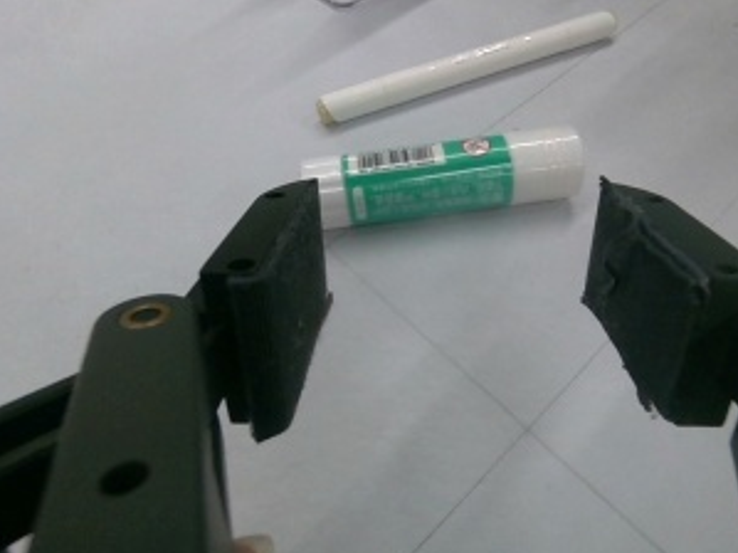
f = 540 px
**Question:** Guess how far the glue stick at (x=450, y=174) is from the lens.
**Answer:** Roughly 17.7 centimeters.

**Question:** depth of the surface at (x=275, y=82)
**Answer:** Roughly 24.9 centimeters.

**Question:** How far does the surface at (x=603, y=60) lie from the point of view of this shot?
**Answer:** Roughly 23.7 centimeters.

**Question:** What's the spatial distance between the glue stick at (x=450, y=174) and the surface at (x=593, y=430)?
**Answer:** Roughly 9.1 centimeters.

**Question:** Determine whether the surface at (x=593, y=430) or the surface at (x=692, y=144) is closer to the camera.
**Answer:** The surface at (x=593, y=430).

